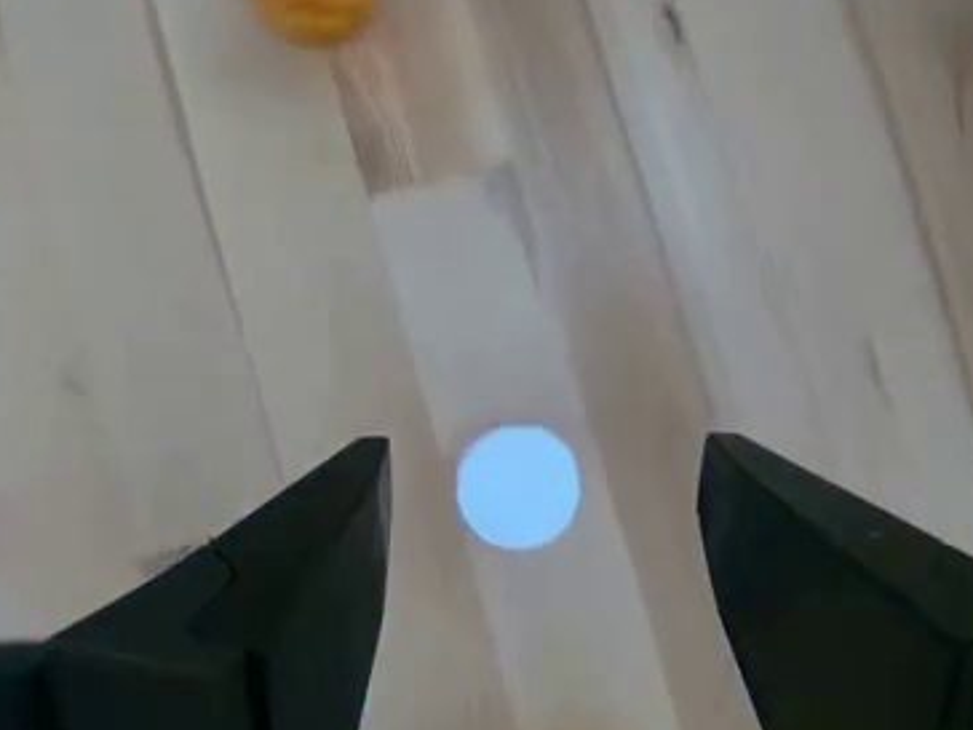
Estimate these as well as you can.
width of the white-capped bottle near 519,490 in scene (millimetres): 27
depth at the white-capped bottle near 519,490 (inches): 7.2
